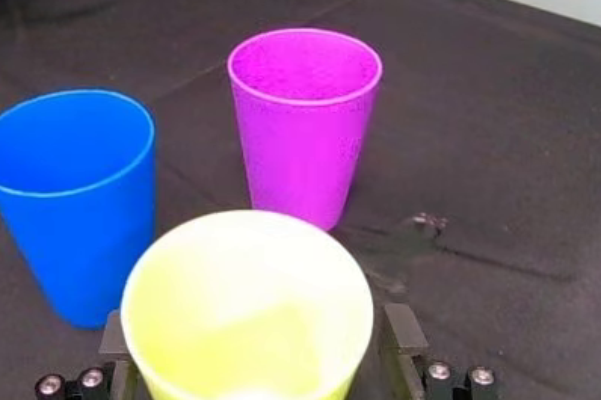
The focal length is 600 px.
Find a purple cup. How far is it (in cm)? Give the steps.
Pixel: (305, 130)
Edge pixels: (235, 103), (362, 140)
Apparent size = sqrt((362 - 235)^2 + (140 - 103)^2) = 132 px
Real size: about 5.5 cm
Depth = focal length * real size / apparent size = 600 * 5.5 / 132 = 25.0 cm
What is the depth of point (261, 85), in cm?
28.4
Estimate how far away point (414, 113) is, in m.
0.359
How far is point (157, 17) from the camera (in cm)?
48.1
